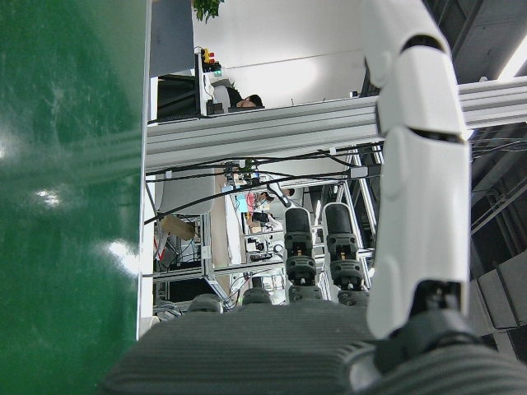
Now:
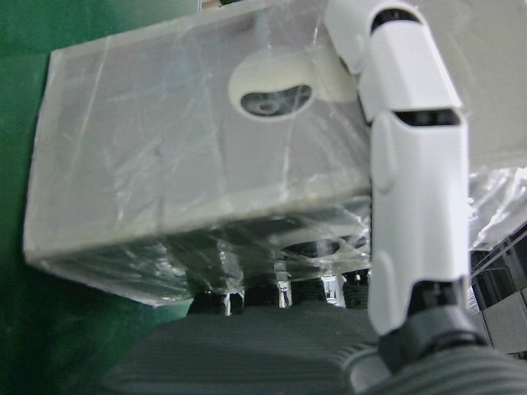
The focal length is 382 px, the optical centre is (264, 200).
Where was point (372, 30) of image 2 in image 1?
moved
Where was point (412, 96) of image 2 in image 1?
moved
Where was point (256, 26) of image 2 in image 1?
out of view
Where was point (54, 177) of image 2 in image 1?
out of view
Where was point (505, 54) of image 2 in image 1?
out of view
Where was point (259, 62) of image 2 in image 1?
out of view
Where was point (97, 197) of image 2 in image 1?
out of view
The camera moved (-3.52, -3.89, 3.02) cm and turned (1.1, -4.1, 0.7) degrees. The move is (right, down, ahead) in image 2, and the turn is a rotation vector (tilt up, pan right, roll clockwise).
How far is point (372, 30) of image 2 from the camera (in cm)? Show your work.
Same point in image 1: it moved, so can't triangulate
Depth ~ 9.7 cm
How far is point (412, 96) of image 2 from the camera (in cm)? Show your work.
Same point in image 1: it moved, so can't triangulate
Depth ~ 8.8 cm
